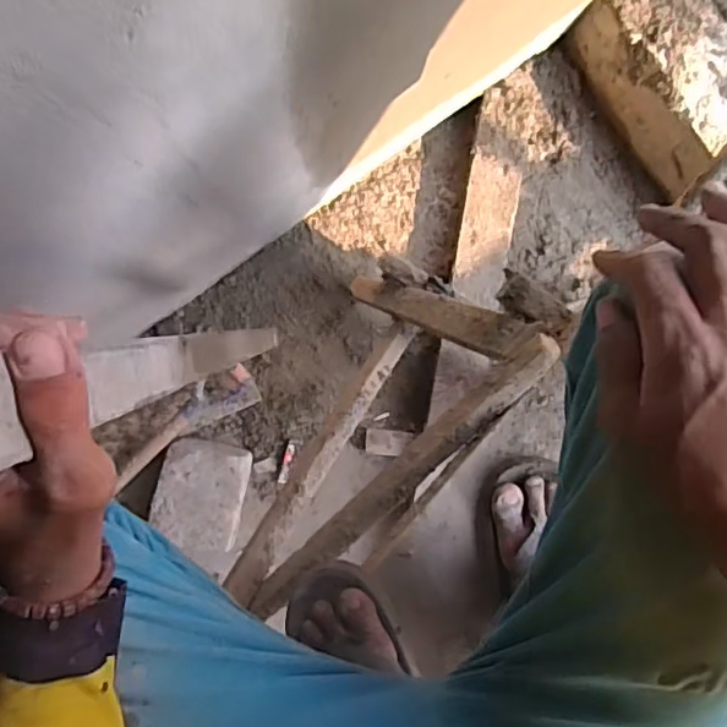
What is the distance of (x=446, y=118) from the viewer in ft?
5.519

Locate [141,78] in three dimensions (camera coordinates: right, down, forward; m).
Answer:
(-0.194, -0.248, 0.606)

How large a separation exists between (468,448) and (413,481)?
85 mm

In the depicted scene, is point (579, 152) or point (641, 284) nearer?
point (641, 284)

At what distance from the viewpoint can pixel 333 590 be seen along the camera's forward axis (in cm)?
71.8

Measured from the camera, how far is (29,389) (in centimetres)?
22.0

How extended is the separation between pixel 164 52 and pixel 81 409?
0.466m

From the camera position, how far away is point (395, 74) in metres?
1.072

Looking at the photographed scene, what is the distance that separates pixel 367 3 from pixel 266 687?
0.675 metres

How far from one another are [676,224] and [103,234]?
2.322 feet

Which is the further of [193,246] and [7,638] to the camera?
[193,246]

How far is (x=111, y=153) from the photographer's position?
2.281 feet

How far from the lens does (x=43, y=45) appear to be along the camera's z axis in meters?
0.485

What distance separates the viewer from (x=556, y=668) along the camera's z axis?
1.398 feet

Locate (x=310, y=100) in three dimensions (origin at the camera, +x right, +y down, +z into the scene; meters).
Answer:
(-0.073, -0.358, 0.946)

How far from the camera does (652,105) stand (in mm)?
1545

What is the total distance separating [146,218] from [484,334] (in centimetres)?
46.5

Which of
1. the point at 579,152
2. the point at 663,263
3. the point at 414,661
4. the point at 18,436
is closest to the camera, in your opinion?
the point at 18,436

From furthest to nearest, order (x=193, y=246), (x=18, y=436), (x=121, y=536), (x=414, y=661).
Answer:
(x=193, y=246)
(x=414, y=661)
(x=121, y=536)
(x=18, y=436)

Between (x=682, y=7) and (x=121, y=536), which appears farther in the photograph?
(x=682, y=7)

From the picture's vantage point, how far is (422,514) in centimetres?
73.8

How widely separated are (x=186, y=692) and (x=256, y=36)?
1.879 feet

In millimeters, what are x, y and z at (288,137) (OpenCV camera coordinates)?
(-112, -337, 1035)
